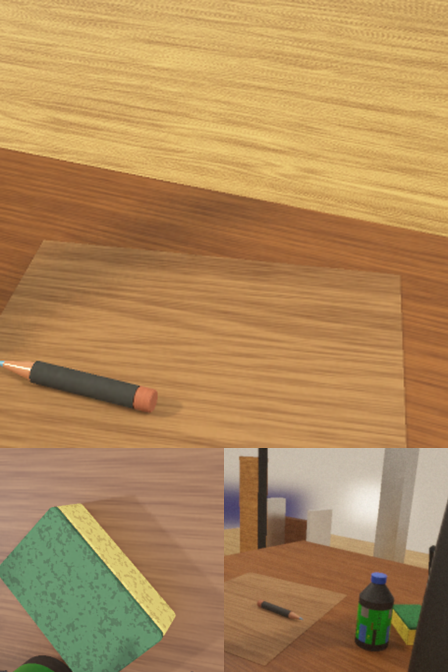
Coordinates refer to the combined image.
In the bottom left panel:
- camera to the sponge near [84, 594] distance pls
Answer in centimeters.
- 23.4 cm
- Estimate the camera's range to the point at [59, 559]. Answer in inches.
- 9.3 in
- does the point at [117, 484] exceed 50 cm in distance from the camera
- no
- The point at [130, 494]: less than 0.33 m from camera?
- yes
